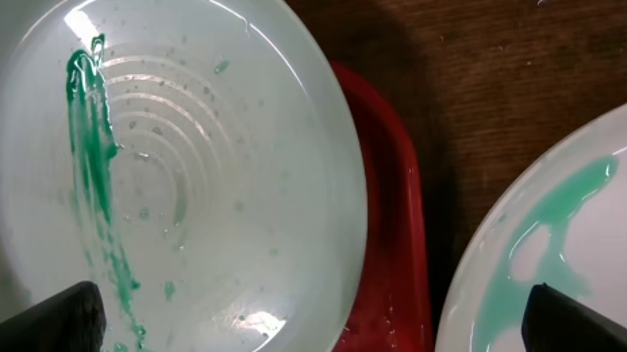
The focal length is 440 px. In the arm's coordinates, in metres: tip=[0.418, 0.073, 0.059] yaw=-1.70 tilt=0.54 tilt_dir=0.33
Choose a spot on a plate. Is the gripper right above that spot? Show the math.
Plate: at (142, 159)
Where the gripper would land: (346, 266)
Error right in the image ≈ -0.082 m
Error up in the image ≈ 0.033 m
Image right, in the arm's axes = (cos(yaw), sin(yaw)) = (cos(-1.70), sin(-1.70)) = (-0.129, -0.992)
Image up, in the arm's axes = (-sin(yaw), cos(yaw)) = (0.992, -0.129)
Move = error right × image right + error up × image up = -0.082 × (-0.129, -0.992) + 0.033 × (0.992, -0.129) = (0.043, 0.077) m
Target = tip + move = (0.418, 0.073) + (0.043, 0.077) = (0.461, 0.150) m
Distance to move = √(0.043² + 0.077²) = 0.088 m
Lined up (within 0.02 m)? 0.088 ≥ 0.02, so no
